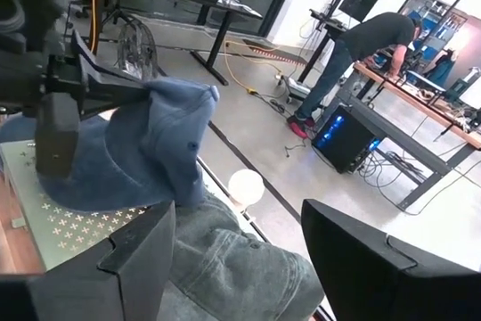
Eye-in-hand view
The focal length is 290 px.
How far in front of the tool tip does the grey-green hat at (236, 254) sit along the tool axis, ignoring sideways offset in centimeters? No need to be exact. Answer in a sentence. The along-axis distance from the fingertips to the grey-green hat at (236, 254) works out to 12 cm.
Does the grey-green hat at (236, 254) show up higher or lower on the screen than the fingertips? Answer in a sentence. The grey-green hat at (236, 254) is lower in the photo.
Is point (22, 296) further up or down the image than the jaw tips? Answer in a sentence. Point (22, 296) is further down in the image.
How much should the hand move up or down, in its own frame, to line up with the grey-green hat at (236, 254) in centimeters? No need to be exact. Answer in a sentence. Seen from the wrist camera, the grey-green hat at (236, 254) sits off the gripper axis vertically, at 11 cm down.
